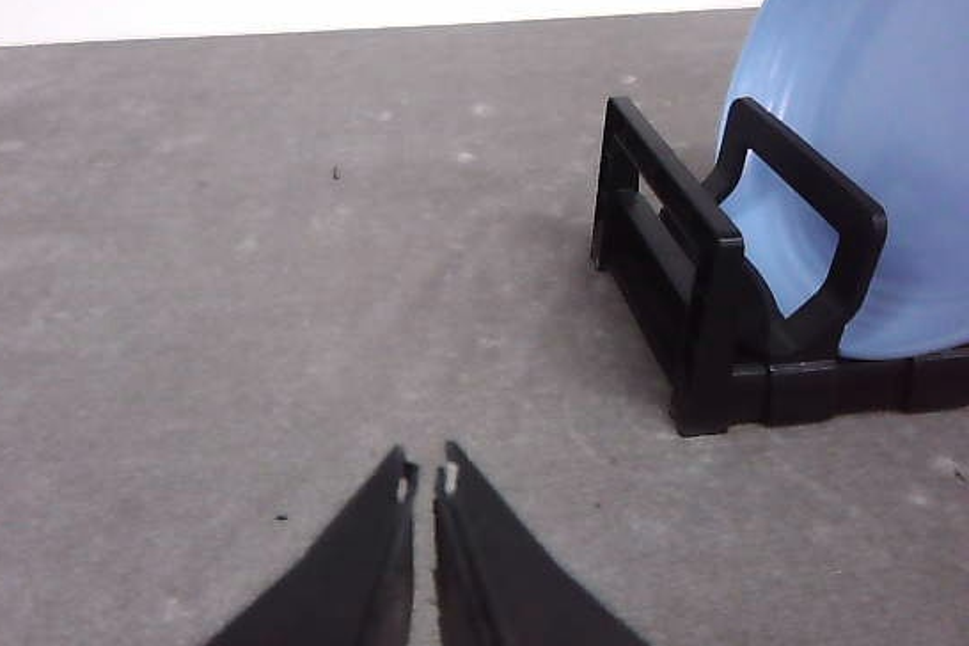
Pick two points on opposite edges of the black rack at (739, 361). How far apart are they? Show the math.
Actual span ≈ 12.3 cm
Edge pixels: (759, 106), (792, 423)
Apparent span = sqrt((792 - 759)^2 + (423 - 106)^2) = 319 px
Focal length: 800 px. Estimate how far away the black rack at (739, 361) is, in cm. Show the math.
Distance from the camera = focal length * actual span / apparent span = 800 * 12.3 / 319 = 30.8 cm
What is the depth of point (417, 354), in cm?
32.2
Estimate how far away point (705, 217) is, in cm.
24.8
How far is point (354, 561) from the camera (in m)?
0.088
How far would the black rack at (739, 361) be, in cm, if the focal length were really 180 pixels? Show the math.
Distance from the camera = focal length * actual span / apparent span = 180 * 12.3 / 319 = 6.9 cm
